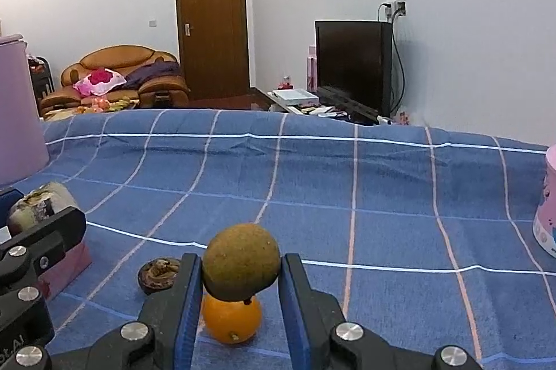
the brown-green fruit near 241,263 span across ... 1 inch
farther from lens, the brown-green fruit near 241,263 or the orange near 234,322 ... The orange
